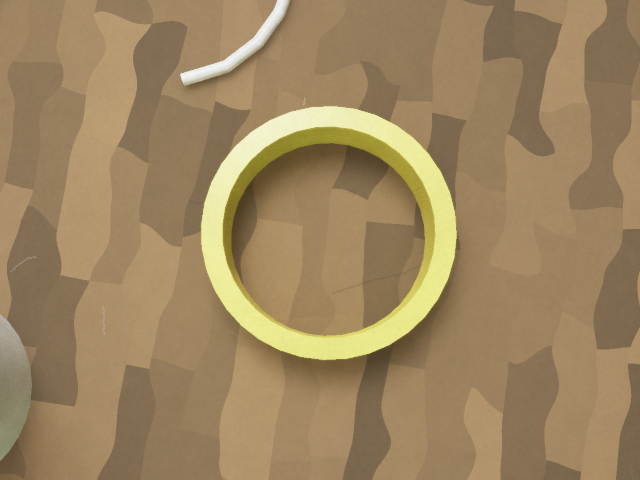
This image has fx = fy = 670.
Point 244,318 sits 9.3 in from the camera.
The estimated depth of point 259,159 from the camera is 9.8 in.
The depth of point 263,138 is 9.5 in.
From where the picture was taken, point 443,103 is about 10.6 in away.
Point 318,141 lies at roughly 10.4 in from the camera.
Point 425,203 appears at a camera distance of 9.8 in.
